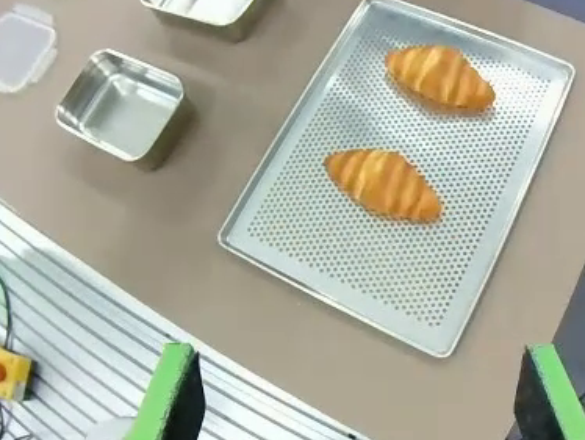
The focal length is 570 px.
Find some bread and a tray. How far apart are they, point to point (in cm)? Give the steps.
Bread: pixel (382, 180), depth ≈ 62.9 cm
Tray: pixel (405, 277), depth ≈ 63.4 cm
Offset in the image plane ≈ 11.3 cm
Depth offset = 63.4 − 62.9 = 0.5 cm
Straight-line distance = √(offset in the image plane² + depth offset²) = √(11.3² + 0.5²) = 11.3 cm
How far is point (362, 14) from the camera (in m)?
0.76
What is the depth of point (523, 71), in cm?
70.8
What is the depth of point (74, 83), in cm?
72.5
